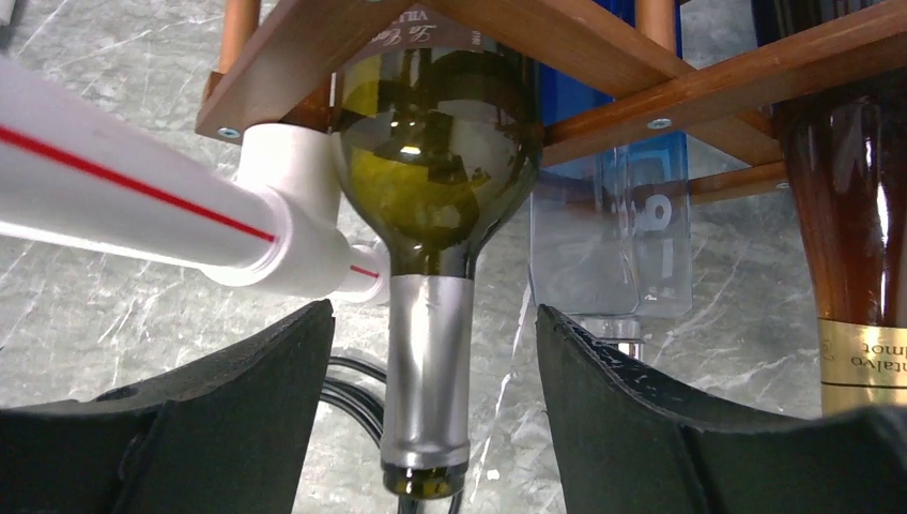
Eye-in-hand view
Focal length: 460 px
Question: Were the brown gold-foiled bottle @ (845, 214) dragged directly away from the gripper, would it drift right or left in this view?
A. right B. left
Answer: A

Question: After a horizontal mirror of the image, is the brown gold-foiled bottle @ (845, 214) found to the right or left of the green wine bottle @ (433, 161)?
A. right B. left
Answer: B

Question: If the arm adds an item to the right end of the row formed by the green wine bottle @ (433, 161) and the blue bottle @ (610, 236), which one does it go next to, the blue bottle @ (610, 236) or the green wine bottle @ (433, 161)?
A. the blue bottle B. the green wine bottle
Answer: A

